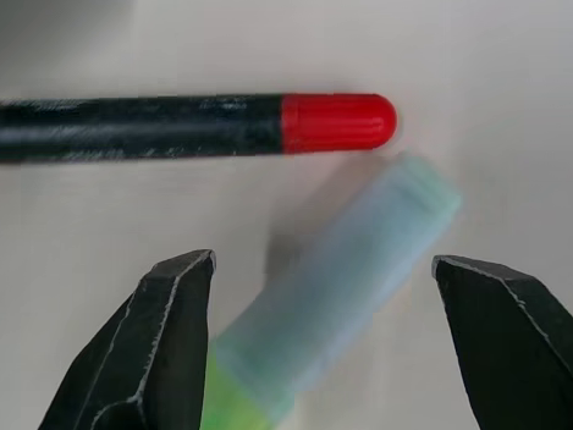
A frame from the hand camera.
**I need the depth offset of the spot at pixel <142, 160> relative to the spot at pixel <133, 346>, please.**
86 millimeters

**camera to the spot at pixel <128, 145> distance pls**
142 millimeters

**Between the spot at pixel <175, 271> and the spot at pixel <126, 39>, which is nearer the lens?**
The spot at pixel <175, 271>

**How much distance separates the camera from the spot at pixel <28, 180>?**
149 millimeters

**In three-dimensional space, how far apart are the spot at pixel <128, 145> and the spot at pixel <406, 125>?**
85 millimeters

